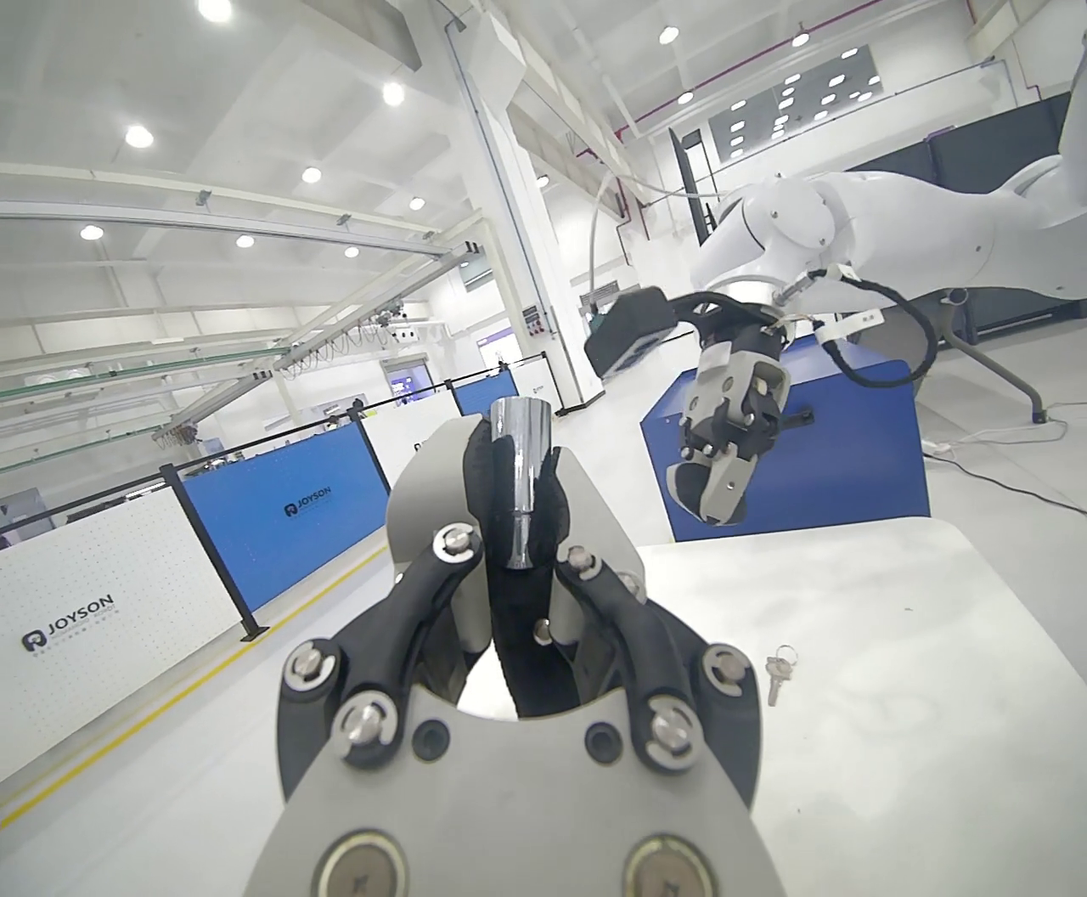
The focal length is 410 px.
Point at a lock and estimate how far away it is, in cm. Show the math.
Location: (518, 476)
Endpoints: (520, 396), (520, 568)
Size in pixels = 568 − 396 = 172 px
Actual size ≈ 5.0 cm
Distance from the camera = focal length × actual size ÷ size in pixels = 410 × 5.0 ÷ 172 = 11.9 cm
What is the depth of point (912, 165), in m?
2.478
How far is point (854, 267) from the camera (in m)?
0.302
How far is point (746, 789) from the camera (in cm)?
5.7
